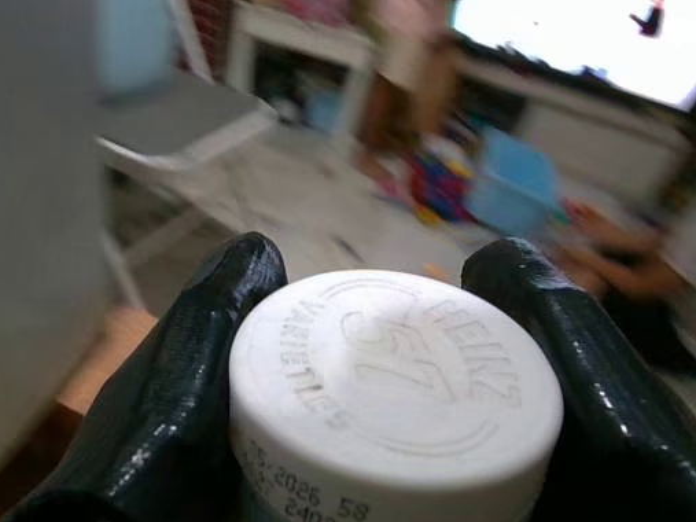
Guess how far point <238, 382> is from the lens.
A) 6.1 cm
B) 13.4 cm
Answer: A
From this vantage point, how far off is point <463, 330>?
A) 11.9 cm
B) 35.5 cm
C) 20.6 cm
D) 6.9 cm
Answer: D
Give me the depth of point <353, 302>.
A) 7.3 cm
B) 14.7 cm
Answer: A
